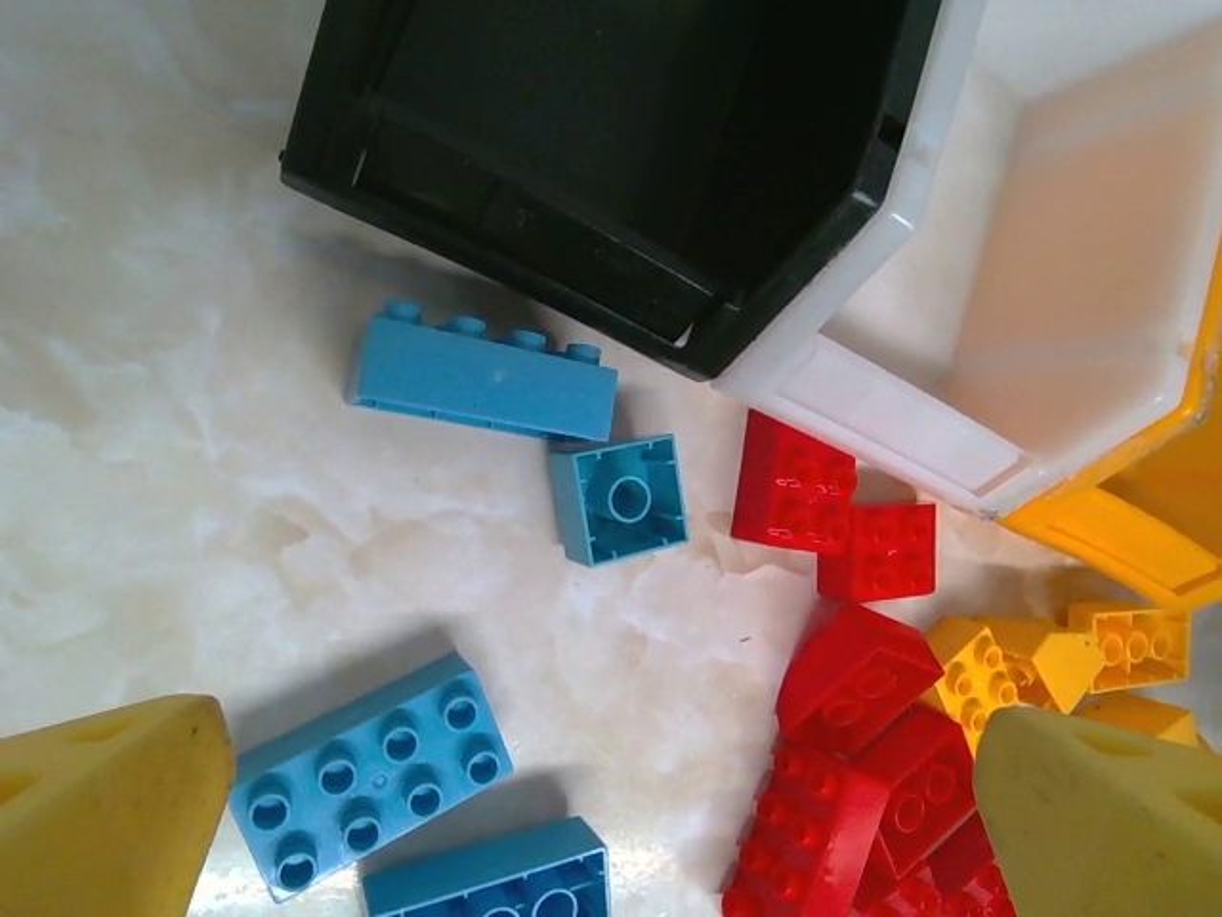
Prompt: Is it false or true that the square blue brick at column 617, row 491 lies on the side of the light blue lego at column 337, row 788 opposite the left?
A) true B) false
Response: A

Prompt: Suppose the light blue lego at column 337, row 788 and the square blue brick at column 617, row 491 switched positions. On which side of the light blue lego at column 337, row 788 would the square blue brick at column 617, row 491 then be, right or left?
A) left B) right
Response: A

